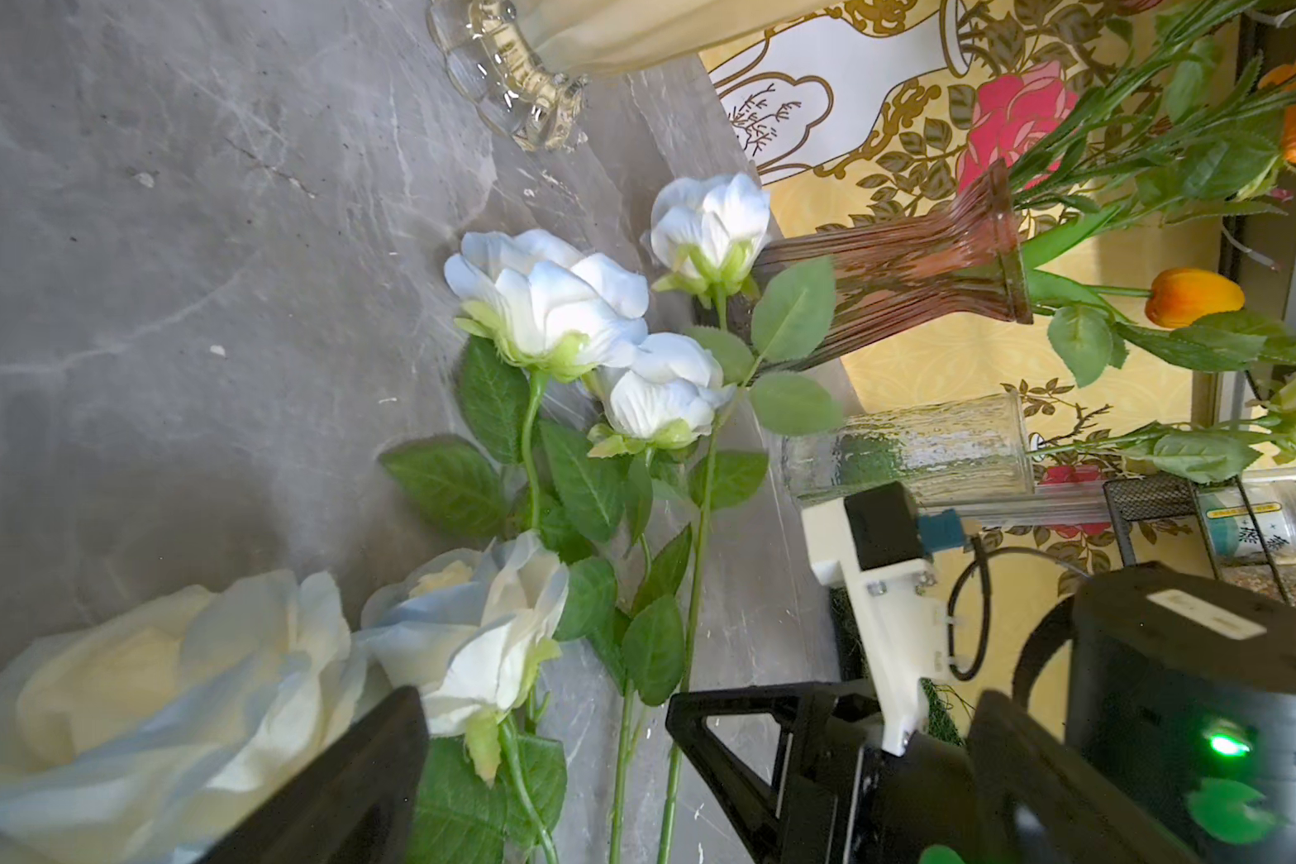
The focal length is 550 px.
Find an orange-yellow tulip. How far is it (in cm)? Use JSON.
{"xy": [1193, 294], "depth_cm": 32.4}
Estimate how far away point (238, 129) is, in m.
0.189
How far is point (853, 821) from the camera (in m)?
0.183
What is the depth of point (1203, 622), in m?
0.139
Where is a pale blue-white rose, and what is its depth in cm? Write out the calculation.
Position in the image: (555, 302)
Endpoints: (445, 263), (637, 342)
Apparent span = √((637 − 445)² + (342 − 263)²) = 208 px
Real span ≈ 8.9 cm
Distance = focal length × real span / apparent span = 550 × 8.9 / 208 = 23.5 cm
